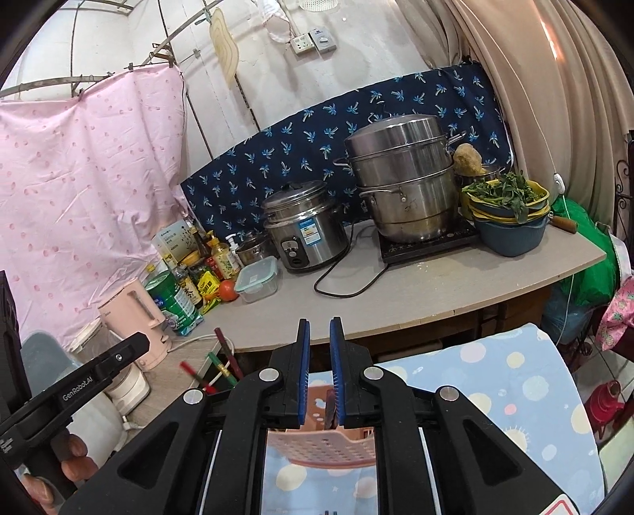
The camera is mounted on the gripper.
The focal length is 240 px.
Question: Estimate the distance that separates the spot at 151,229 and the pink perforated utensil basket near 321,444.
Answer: 41.5 in

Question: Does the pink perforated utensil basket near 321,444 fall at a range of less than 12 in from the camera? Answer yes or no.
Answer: yes

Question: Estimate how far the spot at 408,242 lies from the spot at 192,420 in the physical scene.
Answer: 25.4 in

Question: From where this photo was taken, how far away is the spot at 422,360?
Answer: 15.3 in

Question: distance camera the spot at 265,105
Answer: 35.3 in

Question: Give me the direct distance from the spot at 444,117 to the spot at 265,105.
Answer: 29.4 in

